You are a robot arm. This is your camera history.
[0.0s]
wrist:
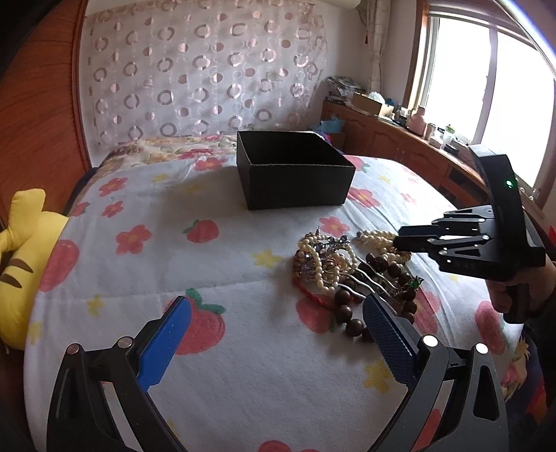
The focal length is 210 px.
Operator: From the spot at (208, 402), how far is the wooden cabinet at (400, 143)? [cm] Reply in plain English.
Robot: Measured in 3D, the distance from the spot at (208, 402) to the wooden cabinet at (400, 143) is 170.7 centimetres.
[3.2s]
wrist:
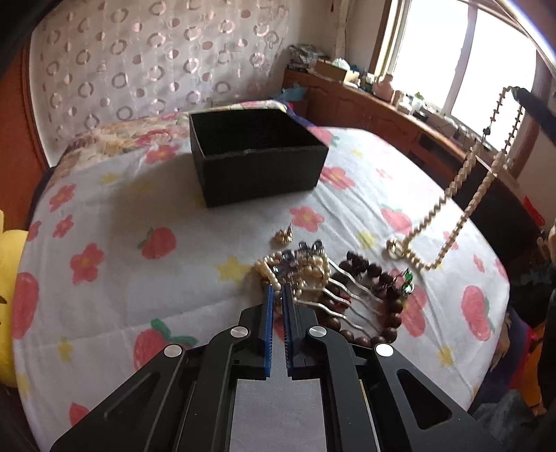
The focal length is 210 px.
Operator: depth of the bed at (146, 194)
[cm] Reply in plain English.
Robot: In camera coordinates, the bed at (146, 194) has a depth of 20.0 centimetres.
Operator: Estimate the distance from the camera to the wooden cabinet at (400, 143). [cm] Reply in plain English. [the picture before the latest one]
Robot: Relative to the camera, the wooden cabinet at (400, 143) sits at a depth of 127.9 centimetres.
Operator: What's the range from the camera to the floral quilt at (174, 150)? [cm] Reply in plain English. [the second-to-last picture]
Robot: Relative to the camera, the floral quilt at (174, 150) sits at a depth of 102.0 centimetres.
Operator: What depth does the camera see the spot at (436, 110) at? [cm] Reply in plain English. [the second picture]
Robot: From the look of it, the spot at (436, 110) is 112.9 centimetres from the camera.
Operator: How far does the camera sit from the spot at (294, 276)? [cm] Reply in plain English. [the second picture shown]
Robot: The camera's distance to the spot at (294, 276) comes out to 15.0 centimetres.
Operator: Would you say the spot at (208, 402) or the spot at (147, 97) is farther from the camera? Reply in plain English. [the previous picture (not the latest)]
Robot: Measured from the camera, the farther of the spot at (208, 402) and the spot at (147, 97) is the spot at (147, 97).
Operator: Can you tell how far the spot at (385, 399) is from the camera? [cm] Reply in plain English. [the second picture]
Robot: The scene depth at the spot at (385, 399) is 4.6 centimetres.
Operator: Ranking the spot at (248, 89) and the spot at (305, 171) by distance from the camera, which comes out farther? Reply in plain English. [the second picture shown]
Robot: When the spot at (248, 89) and the spot at (305, 171) are compared by camera distance, the farther is the spot at (248, 89).
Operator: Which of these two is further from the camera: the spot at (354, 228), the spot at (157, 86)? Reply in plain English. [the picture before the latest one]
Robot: Of the spot at (354, 228) and the spot at (157, 86), the one sitting further away is the spot at (157, 86).
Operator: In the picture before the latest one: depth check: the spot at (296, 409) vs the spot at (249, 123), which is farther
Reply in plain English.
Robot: Between the spot at (249, 123) and the spot at (296, 409), the one that lies farther from the camera is the spot at (249, 123).
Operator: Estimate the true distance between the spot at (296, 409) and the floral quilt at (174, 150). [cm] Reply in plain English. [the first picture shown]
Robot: The vector from the spot at (296, 409) to the floral quilt at (174, 150) has a length of 123.9 centimetres.
